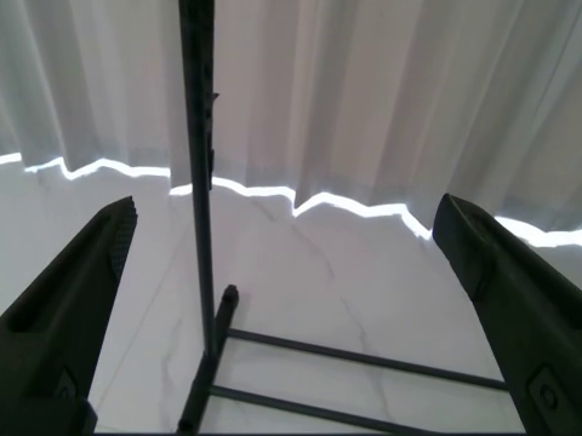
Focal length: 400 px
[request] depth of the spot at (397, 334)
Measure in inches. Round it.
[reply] 38 in
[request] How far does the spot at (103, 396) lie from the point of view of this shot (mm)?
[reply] 743 mm
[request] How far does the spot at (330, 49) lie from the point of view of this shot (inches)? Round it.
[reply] 41 in
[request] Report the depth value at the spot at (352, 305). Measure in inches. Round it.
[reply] 40 in
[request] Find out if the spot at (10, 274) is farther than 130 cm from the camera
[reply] No
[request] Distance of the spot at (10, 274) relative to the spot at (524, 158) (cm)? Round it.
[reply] 140 cm
